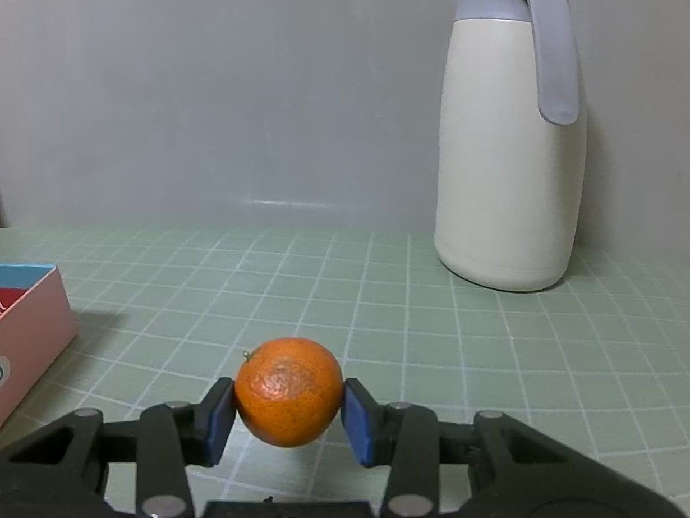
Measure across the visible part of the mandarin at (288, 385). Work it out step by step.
Real size ≈ 3.5 cm
Opposite edges: (288, 338), (288, 448)
Size in the image = 448 - 338 = 110 px
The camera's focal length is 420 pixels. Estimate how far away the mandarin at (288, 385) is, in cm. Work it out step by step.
Depth = focal length × real size / size in the image = 420 × 3.5 / 110 = 13.4 cm
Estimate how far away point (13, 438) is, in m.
0.20
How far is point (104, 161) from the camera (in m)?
0.52
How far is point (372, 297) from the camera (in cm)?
31.9
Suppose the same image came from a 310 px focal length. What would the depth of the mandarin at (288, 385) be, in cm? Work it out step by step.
Depth = focal length × real size / size in the image = 310 × 3.5 / 110 = 9.9 cm
